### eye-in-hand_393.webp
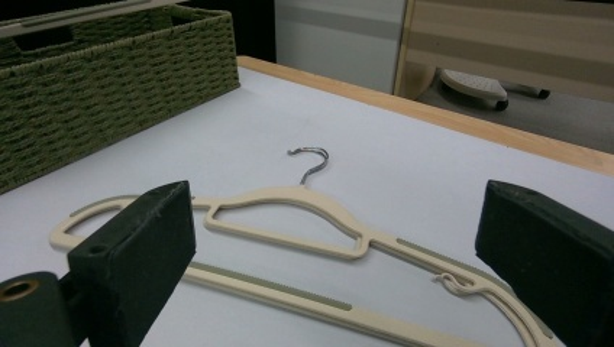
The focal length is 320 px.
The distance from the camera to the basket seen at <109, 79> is 38 cm.
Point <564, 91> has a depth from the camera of 115 cm.
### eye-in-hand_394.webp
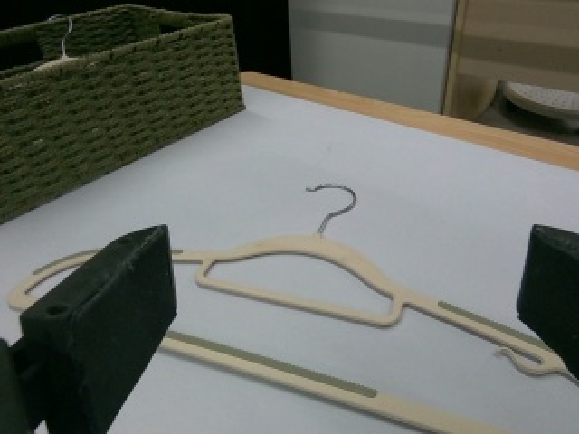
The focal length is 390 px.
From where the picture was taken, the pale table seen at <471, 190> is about 35 cm away.
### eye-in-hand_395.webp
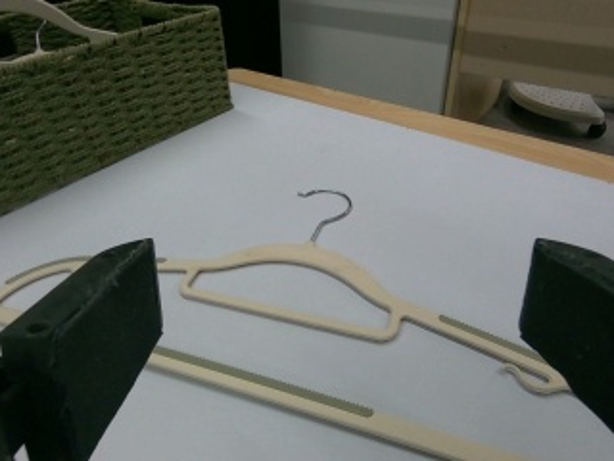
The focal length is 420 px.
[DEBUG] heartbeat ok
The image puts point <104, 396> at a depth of 7 cm.
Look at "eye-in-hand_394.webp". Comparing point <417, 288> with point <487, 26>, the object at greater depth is point <487, 26>.
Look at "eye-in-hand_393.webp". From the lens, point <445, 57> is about 135 cm away.
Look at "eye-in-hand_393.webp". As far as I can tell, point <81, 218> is 31 cm from the camera.
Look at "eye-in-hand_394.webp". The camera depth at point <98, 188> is 42 cm.
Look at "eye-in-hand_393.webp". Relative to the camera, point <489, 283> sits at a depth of 24 cm.
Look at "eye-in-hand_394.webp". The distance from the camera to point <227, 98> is 52 cm.
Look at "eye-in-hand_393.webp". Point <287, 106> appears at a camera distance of 49 cm.
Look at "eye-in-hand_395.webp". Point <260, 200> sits 37 cm from the camera.
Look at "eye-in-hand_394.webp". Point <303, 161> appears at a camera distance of 42 cm.
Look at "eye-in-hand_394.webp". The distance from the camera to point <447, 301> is 26 cm.
